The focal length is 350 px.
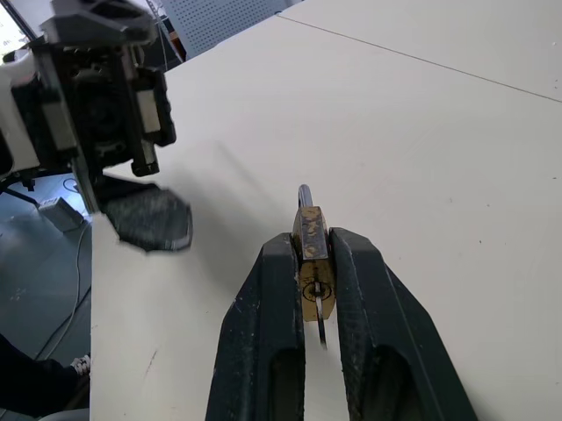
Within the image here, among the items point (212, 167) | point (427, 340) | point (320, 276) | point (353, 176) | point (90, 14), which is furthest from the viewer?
point (212, 167)

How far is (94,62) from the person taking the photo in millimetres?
144

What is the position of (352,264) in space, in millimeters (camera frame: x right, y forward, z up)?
(16, 75, -12)

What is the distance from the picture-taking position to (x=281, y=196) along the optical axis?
11.08 inches

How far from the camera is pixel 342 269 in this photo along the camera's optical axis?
0.079m

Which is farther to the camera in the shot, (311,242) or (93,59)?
(93,59)

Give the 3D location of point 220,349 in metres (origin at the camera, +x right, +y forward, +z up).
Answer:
(-0.010, 0.063, -0.025)

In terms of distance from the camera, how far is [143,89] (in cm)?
15.8

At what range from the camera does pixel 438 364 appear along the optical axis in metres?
0.059

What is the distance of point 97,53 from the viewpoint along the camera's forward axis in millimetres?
143

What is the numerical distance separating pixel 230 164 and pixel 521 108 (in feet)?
0.804

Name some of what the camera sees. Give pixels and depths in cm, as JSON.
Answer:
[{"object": "brass padlock", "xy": [313, 263], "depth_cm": 8.6}]

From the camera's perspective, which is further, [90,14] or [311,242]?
[90,14]

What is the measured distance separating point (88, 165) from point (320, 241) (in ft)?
0.410

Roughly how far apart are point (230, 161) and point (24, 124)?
0.685ft

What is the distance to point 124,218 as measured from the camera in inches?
6.71

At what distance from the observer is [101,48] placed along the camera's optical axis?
5.56 inches
